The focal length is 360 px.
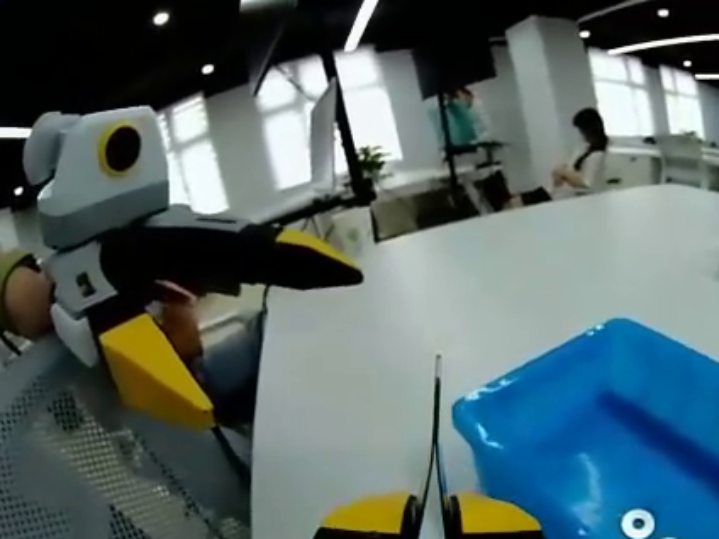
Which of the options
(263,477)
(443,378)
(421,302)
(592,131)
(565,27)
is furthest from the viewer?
(565,27)

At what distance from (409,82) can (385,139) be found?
2.735ft

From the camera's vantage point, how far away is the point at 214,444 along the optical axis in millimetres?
210

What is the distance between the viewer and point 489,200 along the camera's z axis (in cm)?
229.8

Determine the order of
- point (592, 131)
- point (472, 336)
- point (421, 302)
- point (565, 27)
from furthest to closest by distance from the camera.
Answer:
point (565, 27), point (592, 131), point (421, 302), point (472, 336)

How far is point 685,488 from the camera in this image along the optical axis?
0.292 feet

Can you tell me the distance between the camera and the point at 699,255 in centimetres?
30.6

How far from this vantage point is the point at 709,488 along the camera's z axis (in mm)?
80

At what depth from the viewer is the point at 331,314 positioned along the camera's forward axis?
42.4 cm

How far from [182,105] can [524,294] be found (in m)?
4.600

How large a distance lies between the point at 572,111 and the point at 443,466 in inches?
164.71

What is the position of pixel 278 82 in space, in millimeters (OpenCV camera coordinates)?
(-1044, -2245, 3814)

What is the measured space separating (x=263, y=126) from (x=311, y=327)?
13.394ft

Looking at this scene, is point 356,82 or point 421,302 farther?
point 356,82

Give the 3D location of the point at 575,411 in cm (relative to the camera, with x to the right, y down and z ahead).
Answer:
(11.7, 7.6, 15.8)

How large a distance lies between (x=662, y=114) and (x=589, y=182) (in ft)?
15.391

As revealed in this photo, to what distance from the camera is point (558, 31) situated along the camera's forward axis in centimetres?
290.6

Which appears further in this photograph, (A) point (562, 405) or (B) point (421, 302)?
(B) point (421, 302)

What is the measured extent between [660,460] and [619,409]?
0.140ft

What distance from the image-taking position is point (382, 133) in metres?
4.127

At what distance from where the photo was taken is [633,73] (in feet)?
12.524

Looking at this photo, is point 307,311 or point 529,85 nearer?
point 307,311

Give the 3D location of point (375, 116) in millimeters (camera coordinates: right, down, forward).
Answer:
(126, -1867, 4075)
